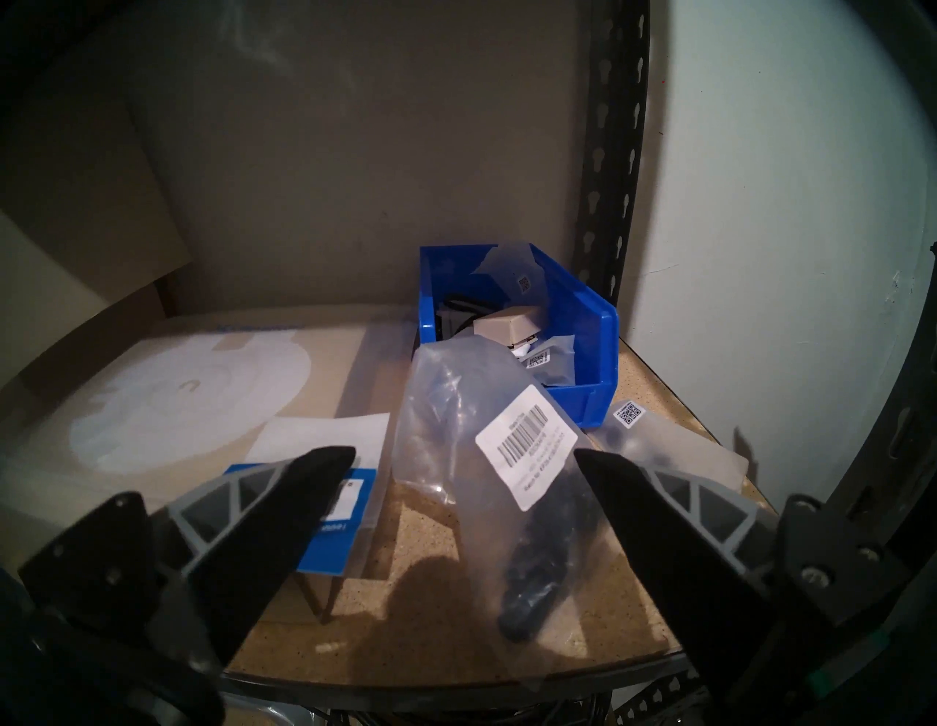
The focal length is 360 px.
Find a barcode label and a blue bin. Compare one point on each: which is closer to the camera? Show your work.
Barcode label: at (528, 442), depth ≈ 13.0 cm
Blue bin: at (580, 313), depth ≈ 21.3 cm
Comparison: 13.0 < 21.3
Answer: barcode label
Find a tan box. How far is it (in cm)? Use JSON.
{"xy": [509, 326], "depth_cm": 24.2}
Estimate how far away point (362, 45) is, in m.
0.26
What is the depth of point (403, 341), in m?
0.23
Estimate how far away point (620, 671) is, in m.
0.10
